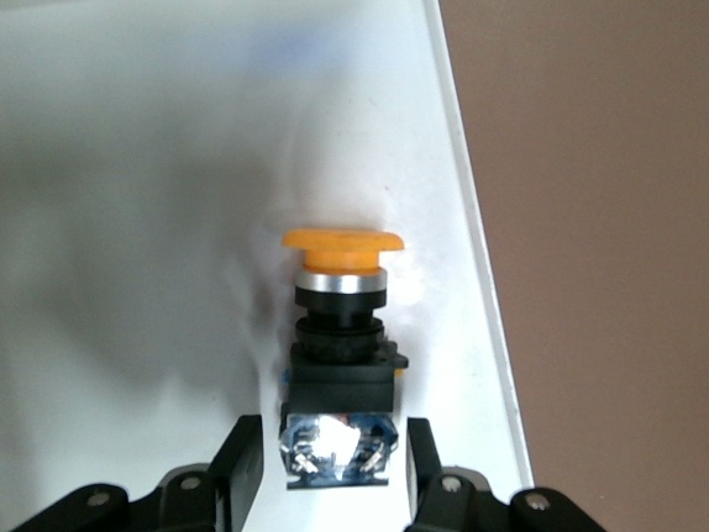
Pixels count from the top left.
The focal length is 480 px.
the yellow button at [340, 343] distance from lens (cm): 15
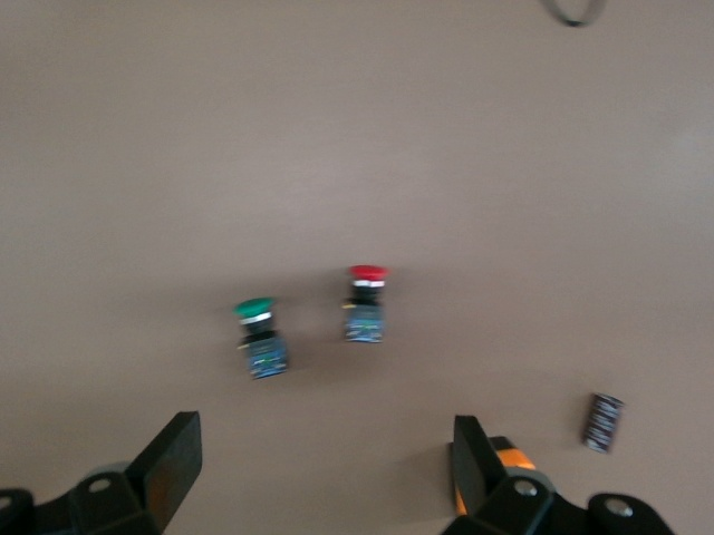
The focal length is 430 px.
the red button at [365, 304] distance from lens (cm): 45
